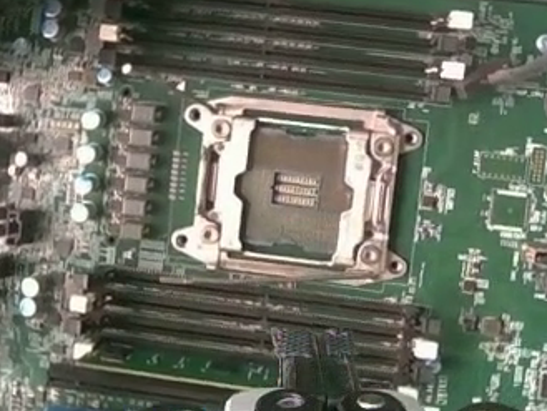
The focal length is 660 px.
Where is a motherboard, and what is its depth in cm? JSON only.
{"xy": [236, 158], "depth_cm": 28.3}
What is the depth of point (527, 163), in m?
0.280
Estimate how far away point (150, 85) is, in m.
0.289
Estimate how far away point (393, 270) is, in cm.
28.4
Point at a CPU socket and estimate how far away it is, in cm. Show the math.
Pixel: (295, 175)
Endpoints: (198, 180), (391, 201)
Apparent span = √((391 − 198)² + (201 − 180)²) = 194 px
Real span ≈ 8.3 cm
Distance = focal length × real span ÷ apparent span = 660 × 8.3 ÷ 194 = 28.2 cm
